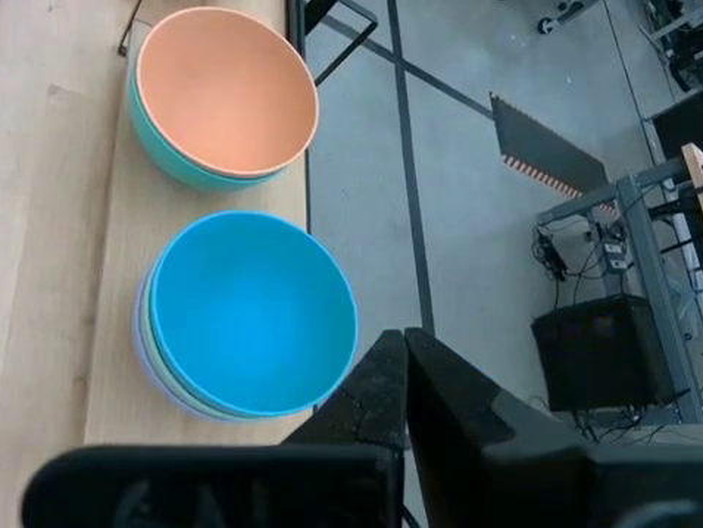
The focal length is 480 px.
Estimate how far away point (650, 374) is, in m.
1.898
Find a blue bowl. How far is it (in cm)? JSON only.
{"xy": [255, 314], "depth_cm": 39.1}
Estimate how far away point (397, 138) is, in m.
2.106
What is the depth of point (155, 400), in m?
0.378
